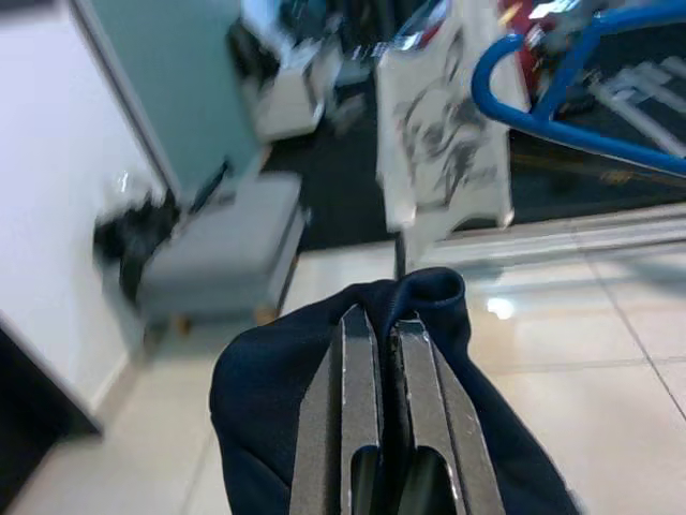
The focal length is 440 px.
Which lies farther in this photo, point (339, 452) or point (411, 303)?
point (411, 303)

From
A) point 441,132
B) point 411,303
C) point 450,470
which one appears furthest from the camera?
point 441,132

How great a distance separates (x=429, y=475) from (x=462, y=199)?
3.285ft

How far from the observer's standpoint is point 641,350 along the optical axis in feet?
3.675

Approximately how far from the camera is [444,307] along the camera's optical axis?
0.106m

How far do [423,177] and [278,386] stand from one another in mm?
881

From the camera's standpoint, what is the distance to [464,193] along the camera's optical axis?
101.4cm

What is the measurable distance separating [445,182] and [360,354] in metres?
0.949

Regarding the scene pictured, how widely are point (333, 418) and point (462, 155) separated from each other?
0.974 metres

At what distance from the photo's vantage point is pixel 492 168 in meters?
1.013

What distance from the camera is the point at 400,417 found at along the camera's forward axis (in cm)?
7.4

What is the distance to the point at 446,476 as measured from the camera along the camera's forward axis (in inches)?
2.49

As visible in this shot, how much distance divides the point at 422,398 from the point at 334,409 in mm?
15

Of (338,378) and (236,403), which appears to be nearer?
(338,378)

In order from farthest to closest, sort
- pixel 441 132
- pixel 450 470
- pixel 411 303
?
pixel 441 132, pixel 411 303, pixel 450 470

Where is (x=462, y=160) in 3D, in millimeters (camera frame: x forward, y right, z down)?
(980, 263, -215)

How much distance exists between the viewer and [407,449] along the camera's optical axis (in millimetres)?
69

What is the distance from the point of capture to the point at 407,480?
6.8 centimetres

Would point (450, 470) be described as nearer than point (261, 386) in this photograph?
Yes

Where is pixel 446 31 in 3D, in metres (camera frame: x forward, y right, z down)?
(0.862, 0.201, -0.446)

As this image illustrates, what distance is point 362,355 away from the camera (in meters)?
0.082

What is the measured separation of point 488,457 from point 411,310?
4.1 centimetres

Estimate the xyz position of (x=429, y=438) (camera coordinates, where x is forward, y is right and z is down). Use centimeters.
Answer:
(6.6, 1.3, 2.8)
